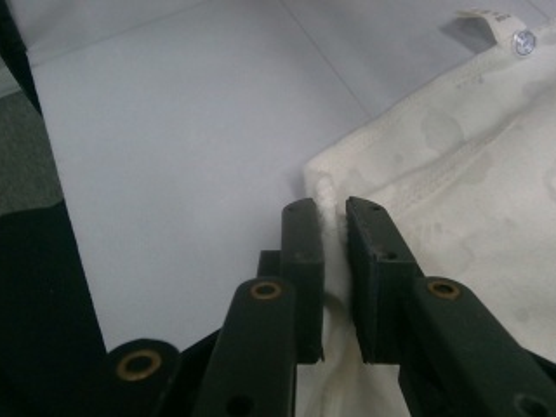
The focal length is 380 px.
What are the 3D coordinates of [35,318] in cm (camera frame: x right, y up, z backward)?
(-12.7, -5.8, -20.3)

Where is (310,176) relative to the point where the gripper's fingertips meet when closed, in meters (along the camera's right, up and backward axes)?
(-0.003, 0.019, -0.014)

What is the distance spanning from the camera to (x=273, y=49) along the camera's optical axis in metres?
0.15

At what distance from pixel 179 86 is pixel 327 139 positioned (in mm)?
63

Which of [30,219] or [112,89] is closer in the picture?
[112,89]

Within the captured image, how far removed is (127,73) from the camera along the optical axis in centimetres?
15.5

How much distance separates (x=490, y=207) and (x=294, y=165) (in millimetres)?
63

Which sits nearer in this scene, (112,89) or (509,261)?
(509,261)

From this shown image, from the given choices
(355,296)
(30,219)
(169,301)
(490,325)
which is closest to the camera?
(490,325)

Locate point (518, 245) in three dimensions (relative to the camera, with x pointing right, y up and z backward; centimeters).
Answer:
(6.0, -0.9, -9.1)

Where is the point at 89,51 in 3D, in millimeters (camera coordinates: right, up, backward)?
(-79, 66, -162)

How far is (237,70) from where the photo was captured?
15.1cm

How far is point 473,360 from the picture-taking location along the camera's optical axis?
5.2 centimetres

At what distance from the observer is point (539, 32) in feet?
0.48

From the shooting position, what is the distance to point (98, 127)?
0.14m

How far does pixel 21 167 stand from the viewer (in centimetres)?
94.1

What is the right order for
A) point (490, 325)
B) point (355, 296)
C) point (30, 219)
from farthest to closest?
point (30, 219)
point (355, 296)
point (490, 325)

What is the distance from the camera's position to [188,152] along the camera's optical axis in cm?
13.8

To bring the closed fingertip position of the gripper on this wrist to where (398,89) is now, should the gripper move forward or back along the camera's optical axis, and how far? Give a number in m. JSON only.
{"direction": "forward", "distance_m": 0.029}

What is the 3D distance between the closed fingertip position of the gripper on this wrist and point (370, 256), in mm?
34

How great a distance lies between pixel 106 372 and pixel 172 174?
87 mm

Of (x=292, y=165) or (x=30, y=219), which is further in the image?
(x=30, y=219)

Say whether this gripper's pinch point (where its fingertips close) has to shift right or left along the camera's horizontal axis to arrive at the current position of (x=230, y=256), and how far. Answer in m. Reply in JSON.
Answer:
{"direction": "left", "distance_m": 0.029}

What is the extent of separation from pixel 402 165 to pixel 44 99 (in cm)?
14.0

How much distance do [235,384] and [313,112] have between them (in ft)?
0.36

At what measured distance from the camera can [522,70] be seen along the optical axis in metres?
0.14

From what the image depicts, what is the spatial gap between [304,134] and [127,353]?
3.82 inches
